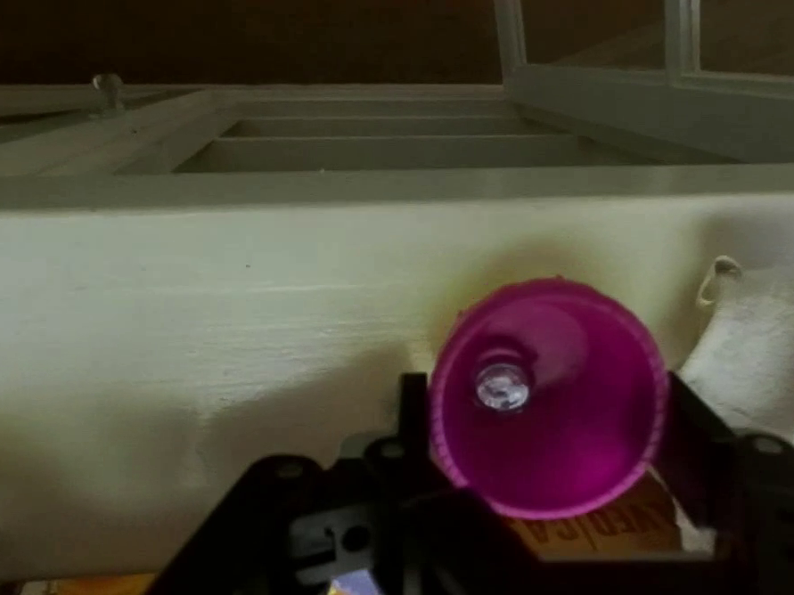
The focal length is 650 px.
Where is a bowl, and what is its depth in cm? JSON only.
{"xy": [587, 427], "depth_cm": 16.6}
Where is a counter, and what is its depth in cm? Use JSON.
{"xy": [113, 304], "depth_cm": 21.9}
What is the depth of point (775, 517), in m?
0.10
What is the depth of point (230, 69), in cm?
118.0
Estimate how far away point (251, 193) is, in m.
0.22
